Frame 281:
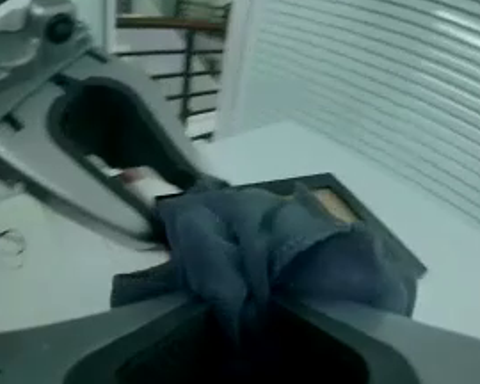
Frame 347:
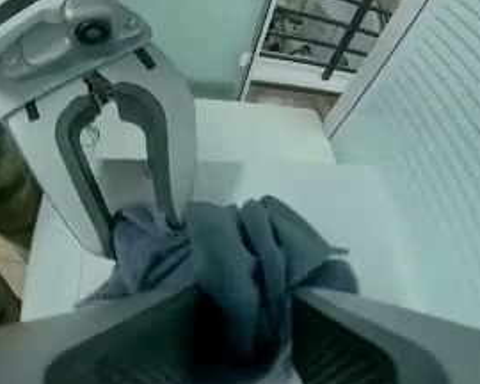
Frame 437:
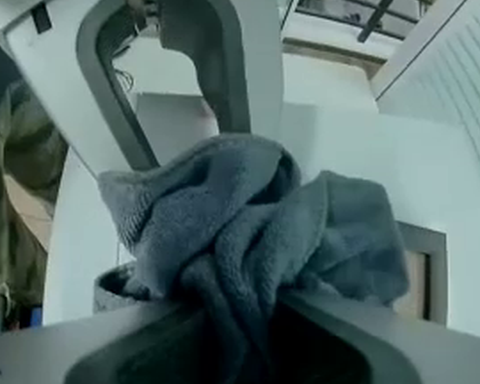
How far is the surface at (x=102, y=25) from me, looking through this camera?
Somewhere near 7.9 cm.
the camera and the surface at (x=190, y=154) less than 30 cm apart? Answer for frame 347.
yes
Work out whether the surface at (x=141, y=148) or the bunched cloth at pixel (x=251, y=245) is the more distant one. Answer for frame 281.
The surface at (x=141, y=148) is further.
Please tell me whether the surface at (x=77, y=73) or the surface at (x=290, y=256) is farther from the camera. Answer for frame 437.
Looks like the surface at (x=290, y=256).
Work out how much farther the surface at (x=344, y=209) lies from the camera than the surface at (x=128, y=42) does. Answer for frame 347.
Close to 11.3 cm.
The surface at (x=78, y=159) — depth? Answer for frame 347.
14.0 cm or so.
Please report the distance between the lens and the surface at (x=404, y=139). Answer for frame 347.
The depth is 42.5 cm.
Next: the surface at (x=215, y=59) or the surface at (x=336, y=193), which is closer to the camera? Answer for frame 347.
The surface at (x=336, y=193) is nearer.
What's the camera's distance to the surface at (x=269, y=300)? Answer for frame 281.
Maybe 10.1 cm.
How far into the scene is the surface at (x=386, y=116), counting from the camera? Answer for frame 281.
That's 41.1 cm.
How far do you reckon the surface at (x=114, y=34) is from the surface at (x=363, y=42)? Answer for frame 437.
206.2 cm or so.
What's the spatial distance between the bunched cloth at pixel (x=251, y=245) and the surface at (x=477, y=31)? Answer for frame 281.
Best guess: 44.3 cm.
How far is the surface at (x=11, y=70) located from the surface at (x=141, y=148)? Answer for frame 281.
About 8.9 cm, straight-line.
